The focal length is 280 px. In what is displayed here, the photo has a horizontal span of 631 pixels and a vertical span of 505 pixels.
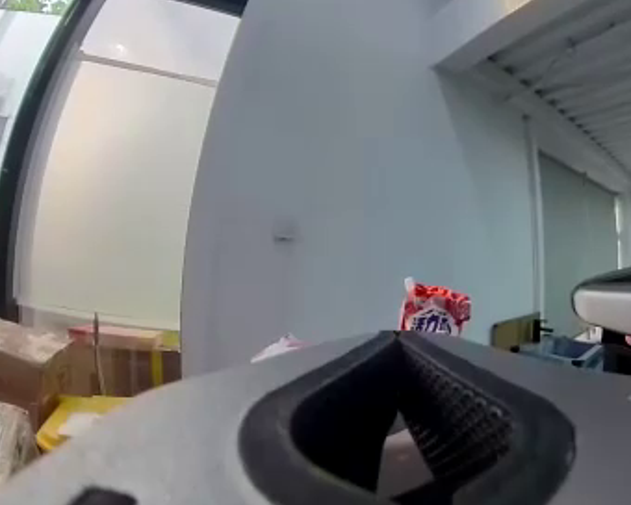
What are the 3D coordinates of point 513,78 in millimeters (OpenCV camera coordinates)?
(1565, -1395, 1596)

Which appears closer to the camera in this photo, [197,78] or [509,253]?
[197,78]

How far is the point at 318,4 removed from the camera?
1.148 m

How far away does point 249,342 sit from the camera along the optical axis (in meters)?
1.138

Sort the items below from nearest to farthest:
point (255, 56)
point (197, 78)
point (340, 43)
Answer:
point (255, 56) → point (340, 43) → point (197, 78)

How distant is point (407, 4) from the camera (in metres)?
1.335

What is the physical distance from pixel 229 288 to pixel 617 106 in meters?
3.484

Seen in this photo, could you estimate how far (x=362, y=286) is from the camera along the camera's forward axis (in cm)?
130.0

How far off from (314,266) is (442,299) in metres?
0.633

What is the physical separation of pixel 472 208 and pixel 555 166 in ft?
5.861

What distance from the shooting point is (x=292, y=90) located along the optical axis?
3.771ft

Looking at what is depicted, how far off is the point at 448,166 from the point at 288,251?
1058 mm

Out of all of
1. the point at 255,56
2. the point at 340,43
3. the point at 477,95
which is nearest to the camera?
the point at 255,56

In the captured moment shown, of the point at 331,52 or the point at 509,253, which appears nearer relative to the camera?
the point at 331,52

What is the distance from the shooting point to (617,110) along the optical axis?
57.78 inches

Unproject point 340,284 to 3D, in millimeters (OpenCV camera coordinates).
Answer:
(108, 146, 1265)

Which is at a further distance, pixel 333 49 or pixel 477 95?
pixel 477 95

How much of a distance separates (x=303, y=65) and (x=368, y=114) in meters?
0.402

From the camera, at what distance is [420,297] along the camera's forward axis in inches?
27.27

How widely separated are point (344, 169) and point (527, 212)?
165.2 cm

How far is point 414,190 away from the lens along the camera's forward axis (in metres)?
1.390

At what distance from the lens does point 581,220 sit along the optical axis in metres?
2.379

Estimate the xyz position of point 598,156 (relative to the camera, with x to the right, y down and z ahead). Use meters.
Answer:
(3.538, -1.077, 2.229)
